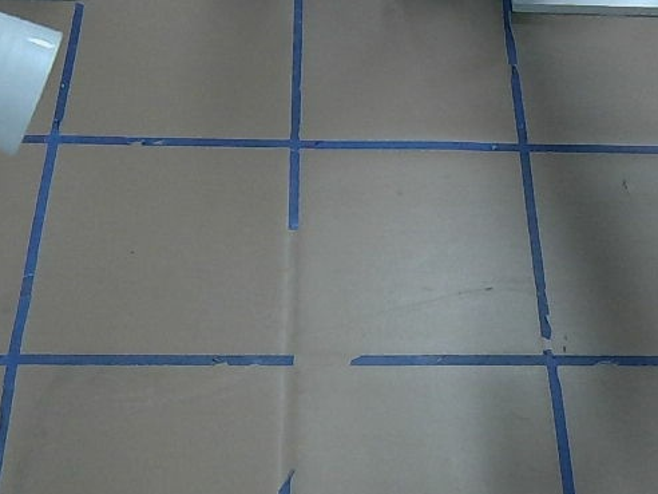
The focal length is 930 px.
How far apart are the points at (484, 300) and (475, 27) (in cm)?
34.0
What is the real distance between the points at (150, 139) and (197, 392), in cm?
28.0
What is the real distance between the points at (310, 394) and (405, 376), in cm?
8.7
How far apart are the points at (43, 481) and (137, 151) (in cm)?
33.6
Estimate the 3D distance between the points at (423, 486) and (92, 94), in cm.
53.1
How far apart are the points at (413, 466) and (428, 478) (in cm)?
1.6
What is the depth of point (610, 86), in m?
1.031
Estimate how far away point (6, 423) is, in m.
0.806
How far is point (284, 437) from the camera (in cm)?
81.8
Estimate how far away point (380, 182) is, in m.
0.947
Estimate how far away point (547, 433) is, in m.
0.829
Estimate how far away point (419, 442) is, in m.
0.821
